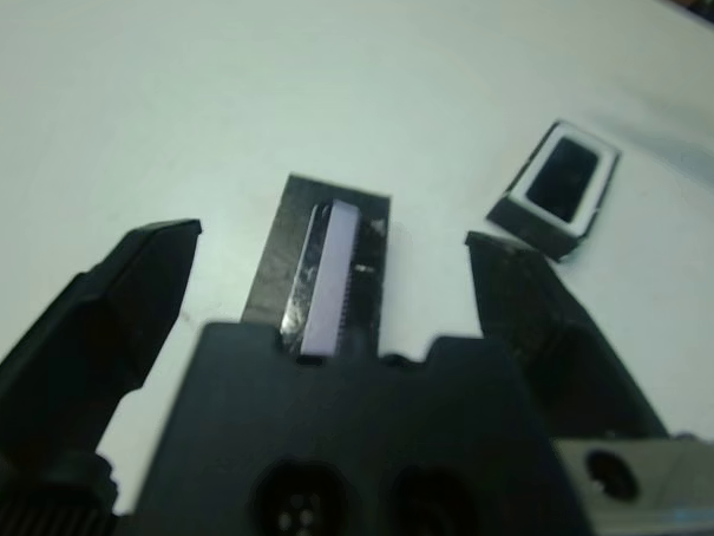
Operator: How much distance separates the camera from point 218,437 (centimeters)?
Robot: 4.2
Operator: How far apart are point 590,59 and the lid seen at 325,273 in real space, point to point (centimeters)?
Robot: 41.1
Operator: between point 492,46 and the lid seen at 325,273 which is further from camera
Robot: point 492,46
